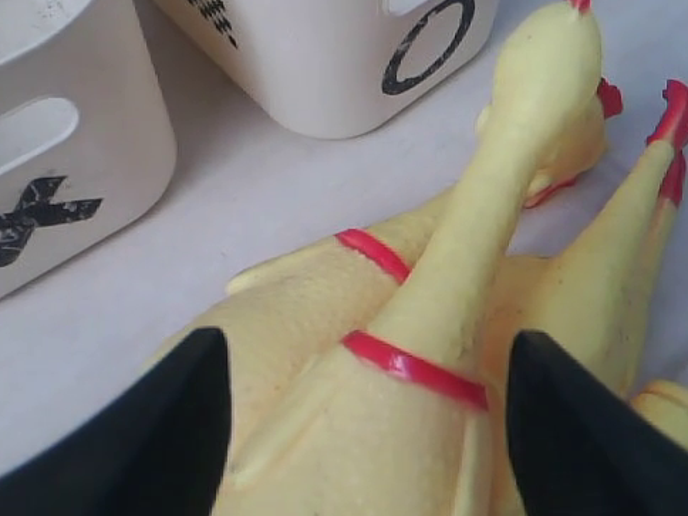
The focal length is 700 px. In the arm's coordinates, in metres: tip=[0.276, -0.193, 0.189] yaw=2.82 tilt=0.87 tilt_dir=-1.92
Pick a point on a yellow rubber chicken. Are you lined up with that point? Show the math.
Yellow rubber chicken: pixel (364, 468)
Going straight down, the gripper lands at: (358, 462)
Offset right in the picture ≈ 0.002 m
Offset up in the picture ≈ -0.002 m
Picture right, in the arm's axes = (cos(yaw), sin(yaw)) = (cos(2.82), sin(2.82)) = (-0.949, 0.316)
Picture up, in the arm's axes = (-sin(yaw), cos(yaw)) = (-0.316, -0.949)
Move = offset right * picture right + offset up * picture up = 0.002 * (-0.949, 0.316) + (-0.002) * (-0.316, -0.949) = (-0.001, 0.003) m
Goal = tip + move = (0.276, -0.193) + (-0.001, 0.003) = (0.275, -0.190) m
Length of the move = sqrt((-0.001)^2 + 0.003^2) = 0.003 m
Lined up (within 0.02 m)? 0.003 < 0.02, so yes
